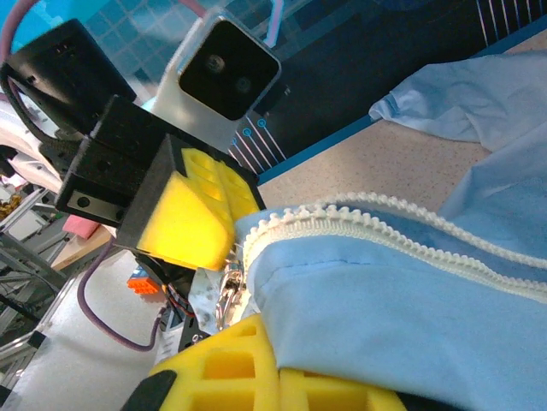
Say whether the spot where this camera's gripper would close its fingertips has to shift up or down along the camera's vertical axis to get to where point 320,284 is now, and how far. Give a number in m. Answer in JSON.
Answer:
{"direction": "up", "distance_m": 0.020}

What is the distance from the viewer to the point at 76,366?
56.1 cm

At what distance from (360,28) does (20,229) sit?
4.105 meters

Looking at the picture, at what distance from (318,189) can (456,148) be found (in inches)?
8.17

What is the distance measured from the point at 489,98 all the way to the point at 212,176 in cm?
46.6

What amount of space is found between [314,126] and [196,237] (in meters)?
0.600

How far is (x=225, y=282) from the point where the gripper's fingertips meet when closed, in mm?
35

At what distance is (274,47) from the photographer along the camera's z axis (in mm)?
601

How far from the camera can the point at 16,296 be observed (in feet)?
10.891

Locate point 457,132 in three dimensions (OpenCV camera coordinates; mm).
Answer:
(242, -101, 438)

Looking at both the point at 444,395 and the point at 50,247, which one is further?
the point at 50,247

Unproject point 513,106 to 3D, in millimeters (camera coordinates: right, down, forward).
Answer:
(298, -128, 414)

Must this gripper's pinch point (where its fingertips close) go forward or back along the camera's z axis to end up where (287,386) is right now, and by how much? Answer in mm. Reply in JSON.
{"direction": "back", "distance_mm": 35}

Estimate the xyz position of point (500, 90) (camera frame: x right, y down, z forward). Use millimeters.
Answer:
(309, -162, 453)

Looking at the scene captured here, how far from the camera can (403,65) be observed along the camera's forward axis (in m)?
0.617

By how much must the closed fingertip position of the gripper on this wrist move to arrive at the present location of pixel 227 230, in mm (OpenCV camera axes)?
(-18, -27, 27)

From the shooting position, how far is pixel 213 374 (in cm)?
7.0

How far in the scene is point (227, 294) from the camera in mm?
122

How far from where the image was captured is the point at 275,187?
636 millimetres

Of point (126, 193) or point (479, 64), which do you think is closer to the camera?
point (126, 193)

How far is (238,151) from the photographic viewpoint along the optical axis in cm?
71.5

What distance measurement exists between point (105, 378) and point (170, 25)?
0.585 metres

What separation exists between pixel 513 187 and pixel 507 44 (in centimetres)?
42.2

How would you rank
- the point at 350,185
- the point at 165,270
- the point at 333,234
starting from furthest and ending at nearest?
the point at 350,185 → the point at 165,270 → the point at 333,234

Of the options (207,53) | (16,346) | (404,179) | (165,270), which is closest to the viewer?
(207,53)

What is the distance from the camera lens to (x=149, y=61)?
616mm

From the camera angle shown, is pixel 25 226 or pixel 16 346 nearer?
pixel 16 346
